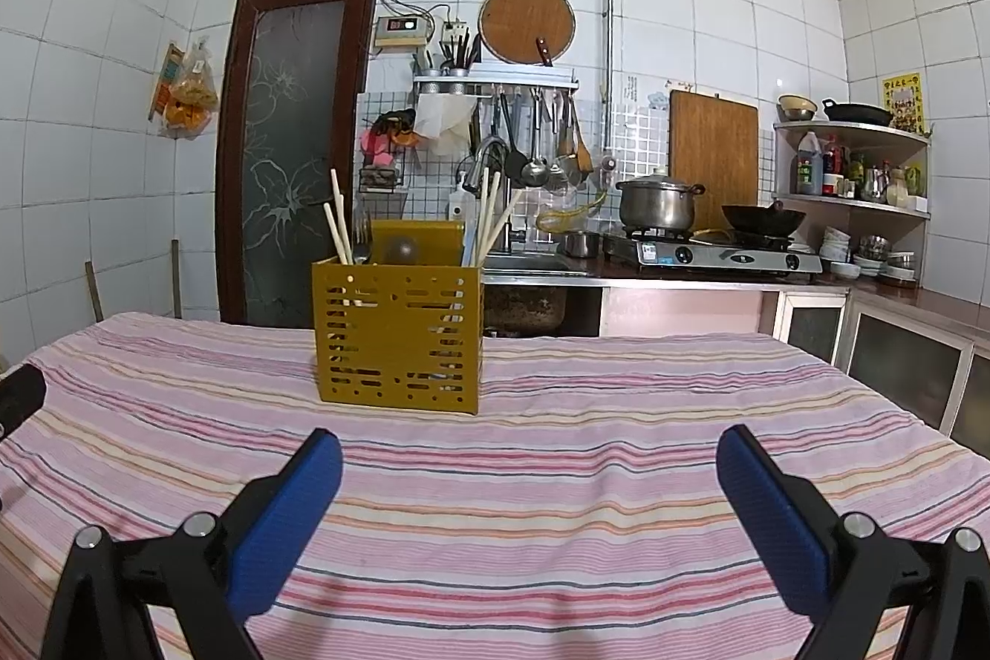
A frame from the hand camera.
Q: i wonder if the pot at (655, 201) is wider than 0.45m
Return a boolean.
A: False
Q: Estimate how far from the lens the pot at (655, 201) is.
A: Roughly 1.33m.
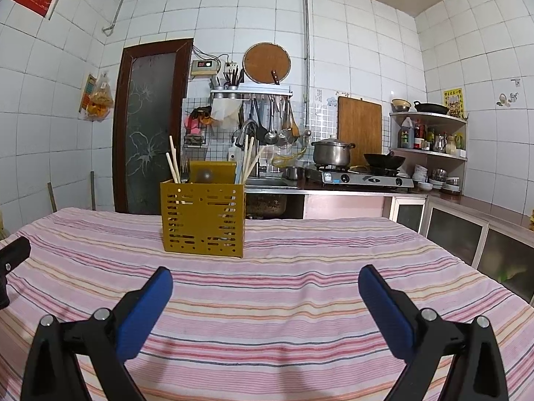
Q: Estimate how far from the lens the pot at (332, 152) is.
A: Roughly 1.32m.
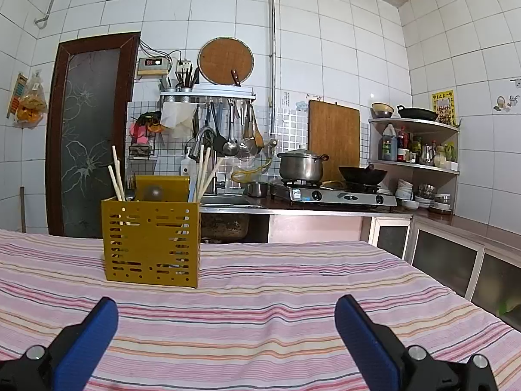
Q: Estimate how far from the lens the pot at (299, 165) is.
A: Roughly 1.33m.
